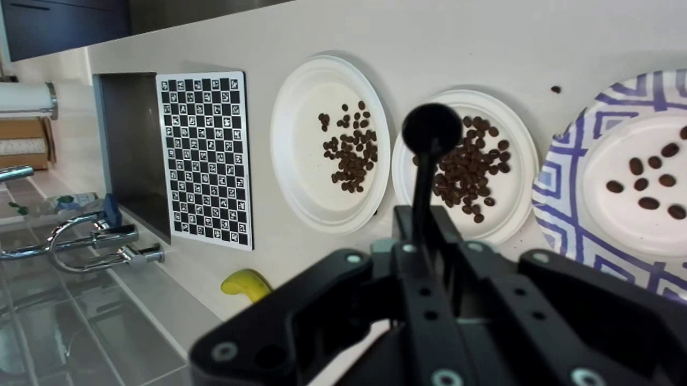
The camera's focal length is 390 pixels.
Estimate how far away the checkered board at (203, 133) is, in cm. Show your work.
Physical size ≈ 29.3 cm
Endpoints: (200, 73), (209, 242)
Apparent size = √((209 - 200)² + (242 - 73)²) = 169 px
Depth = focal length · physical size / apparent size = 390 · 29.3 / 169 = 67.6 cm
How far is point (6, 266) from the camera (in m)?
1.046
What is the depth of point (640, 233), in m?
0.284
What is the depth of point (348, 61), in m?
0.462
